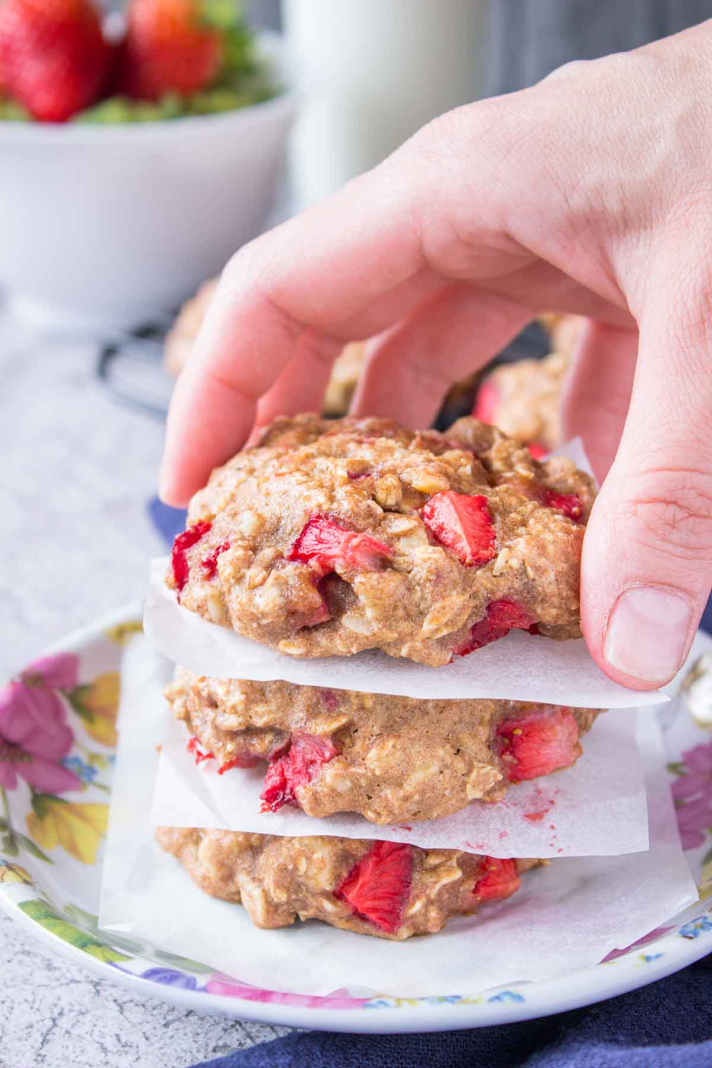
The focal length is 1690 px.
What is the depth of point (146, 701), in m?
0.361
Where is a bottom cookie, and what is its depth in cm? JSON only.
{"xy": [342, 878], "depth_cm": 30.4}
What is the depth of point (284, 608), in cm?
28.5
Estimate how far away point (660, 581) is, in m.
0.279
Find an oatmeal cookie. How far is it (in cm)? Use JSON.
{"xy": [384, 540], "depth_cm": 29.1}
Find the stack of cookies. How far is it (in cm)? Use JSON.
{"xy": [392, 595], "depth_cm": 28.3}
